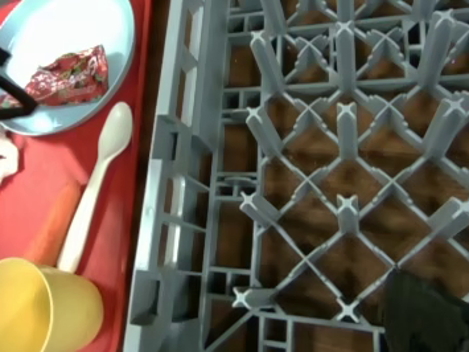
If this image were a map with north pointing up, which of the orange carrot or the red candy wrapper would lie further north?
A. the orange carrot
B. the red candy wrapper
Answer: B. the red candy wrapper
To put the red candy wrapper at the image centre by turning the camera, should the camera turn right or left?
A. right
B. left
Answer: B. left
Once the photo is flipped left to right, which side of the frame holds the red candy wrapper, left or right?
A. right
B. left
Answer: A. right
